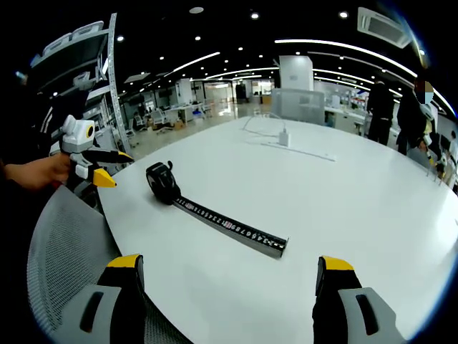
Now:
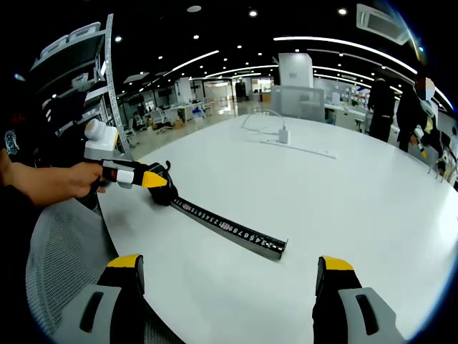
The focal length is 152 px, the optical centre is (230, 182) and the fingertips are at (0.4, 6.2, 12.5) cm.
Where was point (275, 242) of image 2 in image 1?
[277, 240]
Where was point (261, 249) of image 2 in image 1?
[263, 246]
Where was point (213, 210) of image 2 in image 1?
[215, 209]
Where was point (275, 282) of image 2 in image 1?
[276, 278]
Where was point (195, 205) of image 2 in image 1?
[198, 204]
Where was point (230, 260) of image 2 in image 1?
[233, 257]
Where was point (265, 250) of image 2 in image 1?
[266, 248]
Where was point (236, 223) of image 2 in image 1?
[239, 222]
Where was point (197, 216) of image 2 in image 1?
[199, 214]
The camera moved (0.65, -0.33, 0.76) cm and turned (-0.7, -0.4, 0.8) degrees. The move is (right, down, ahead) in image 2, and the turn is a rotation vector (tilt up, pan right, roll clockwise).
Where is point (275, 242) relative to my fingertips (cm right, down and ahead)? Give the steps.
Same point in image 1: (277, 240)
Lens distortion: small
Corrected for the turn = (277, 240) rotated by (0.7, 0.4, -0.8) degrees = (279, 237)
Shift in y = 237 - 242 = -5 px, too small to triangulate
Depth ≈ 20.3 cm
Right of the camera ≈ 6.6 cm
Down from the camera ≈ 8.6 cm
Offset = (right, down, depth) - fingertips = (6.6, 8.6, 20.3) - (0.4, 6.2, 12.5) = (6.2, 2.4, 7.8) cm
Would closing now pinch that exact spot? no
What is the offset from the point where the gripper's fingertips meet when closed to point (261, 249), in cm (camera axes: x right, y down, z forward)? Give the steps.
Same point in image 1: (263, 246)
Lens distortion: small
Corrected for the turn = (263, 246) rotated by (0.7, 0.4, -0.8) degrees = (265, 243)
Shift in y = 243 - 249 = -6 px, too small to triangulate
Depth ≈ 20.4 cm
Right of the camera ≈ 4.5 cm
Down from the camera ≈ 9.6 cm
Offset = (right, down, depth) - fingertips = (4.5, 9.6, 20.4) - (0.4, 6.2, 12.5) = (4.1, 3.4, 7.9) cm
Would closing now pinch that exact spot? no
